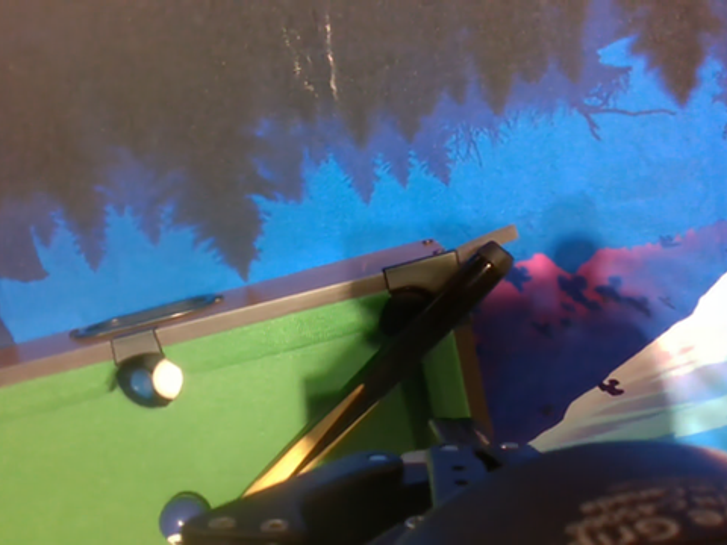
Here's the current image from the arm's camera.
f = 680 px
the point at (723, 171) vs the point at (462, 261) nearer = point at (462, 261)
